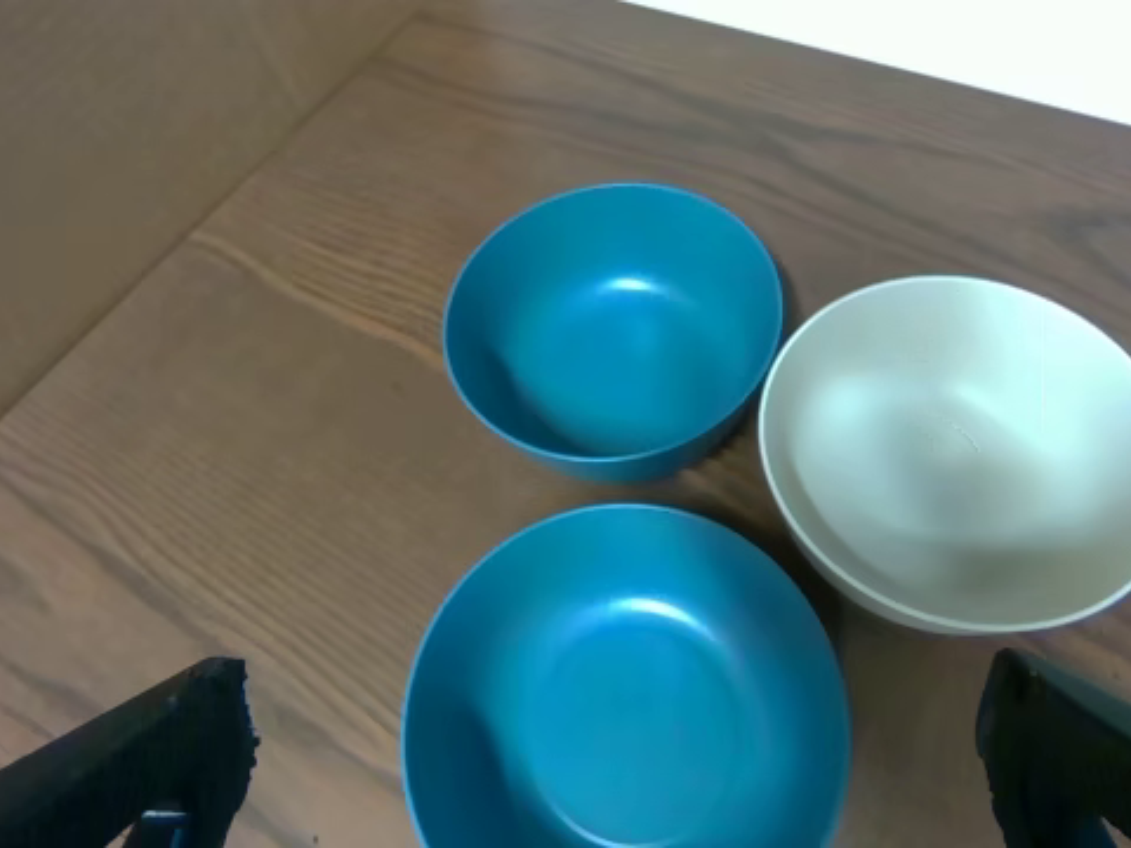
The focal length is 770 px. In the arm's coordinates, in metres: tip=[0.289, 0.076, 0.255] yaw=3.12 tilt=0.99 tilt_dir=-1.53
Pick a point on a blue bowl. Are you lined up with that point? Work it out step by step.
Blue bowl: pixel (627, 719)
Going straight down, the gripper lands at: (657, 818)
Gap right in the picture ≈ -0.012 m
Gap up in the picture ≈ 0.039 m
Picture right, in the arm's axes = (cos(yaw), sin(yaw)) = (cos(3.12), sin(3.12)) = (-1.000, 0.022)
Picture up, in the arm's axes = (-sin(yaw), cos(yaw)) = (-0.022, -1.000)
Move = gap right × picture right + gap up × picture up = -0.012 × (-1.000, 0.022) + 0.039 × (-0.022, -1.000) = (0.011, -0.039) m
Goal = tip + move = (0.289, 0.076) + (0.011, -0.039) = (0.300, 0.037) m
Length of the move = √(0.011² + (-0.039)²) = 0.041 m
Lined up (within 0.02 m)? 0.041 ≥ 0.02, so no
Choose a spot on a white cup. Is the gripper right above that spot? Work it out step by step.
White cup: pixel (974, 444)
Going straight down, the gripper lands at: (657, 818)
Gap right in the picture ≈ 0.165 m
Gap up in the picture ≈ 0.169 m
Picture right, in the arm's axes = (cos(yaw), sin(yaw)) = (cos(3.12), sin(3.12)) = (-1.000, 0.022)
Picture up, in the arm's axes = (-sin(yaw), cos(yaw)) = (-0.022, -1.000)
Move = gap right × picture right + gap up × picture up = 0.165 × (-1.000, 0.022) + 0.169 × (-0.022, -1.000) = (-0.169, -0.165) m
Goal = tip + move = (0.289, 0.076) + (-0.169, -0.165) = (0.120, -0.089) m
Length of the move = √((-0.169)² + (-0.165)²) = 0.236 m
Lined up (within 0.02 m)? 0.236 ≥ 0.02, so no
